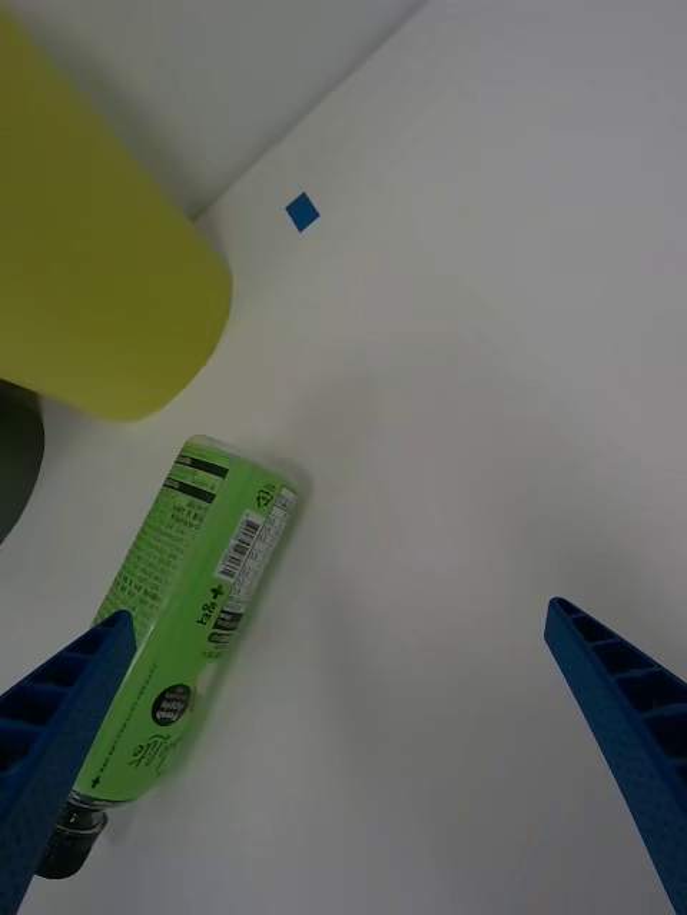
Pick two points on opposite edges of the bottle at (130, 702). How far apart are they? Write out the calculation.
True span ≈ 20.7 cm
Opposite edges: (46, 877), (248, 458)
Span in pixels = sqrt((248 - 46)^2 + (877 - 458)^2) = 465 px
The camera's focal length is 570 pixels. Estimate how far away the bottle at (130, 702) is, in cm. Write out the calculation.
Depth = focal length * true span / span in pixels = 570 * 20.7 / 465 = 25.4 cm
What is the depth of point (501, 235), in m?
0.306
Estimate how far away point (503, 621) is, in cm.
22.6
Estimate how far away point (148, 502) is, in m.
0.371
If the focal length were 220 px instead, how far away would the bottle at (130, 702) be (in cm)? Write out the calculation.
Depth = focal length * true span / span in pixels = 220 * 20.7 / 465 = 9.8 cm
